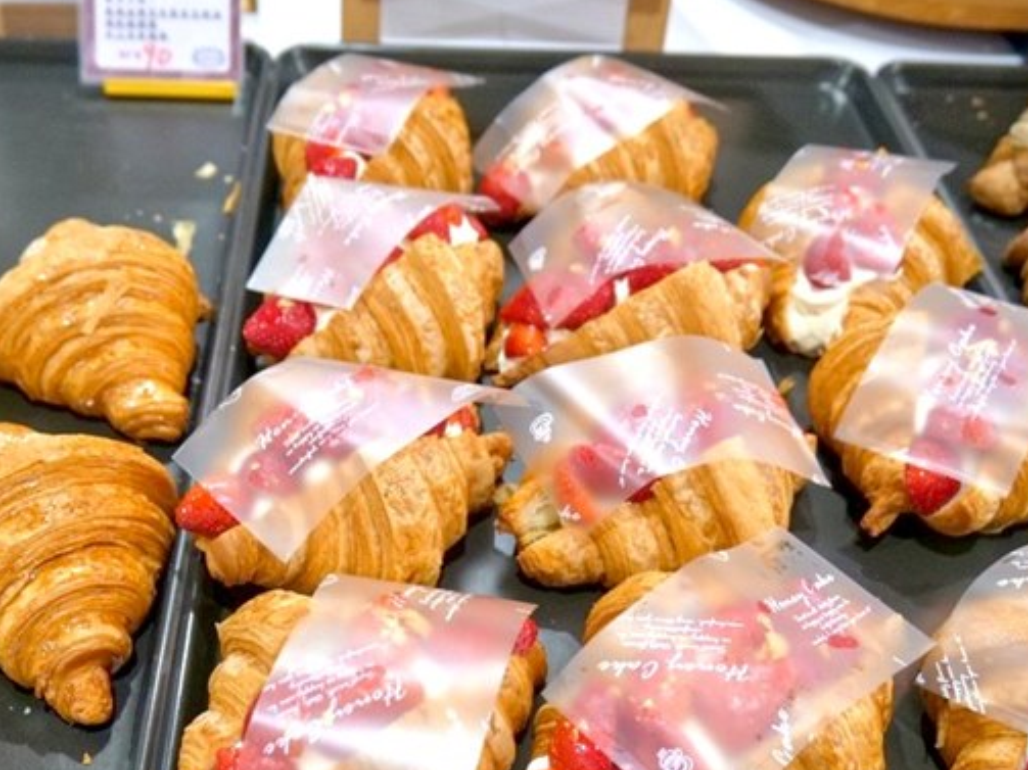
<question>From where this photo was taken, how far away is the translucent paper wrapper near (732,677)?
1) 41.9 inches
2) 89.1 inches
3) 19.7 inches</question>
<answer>3</answer>
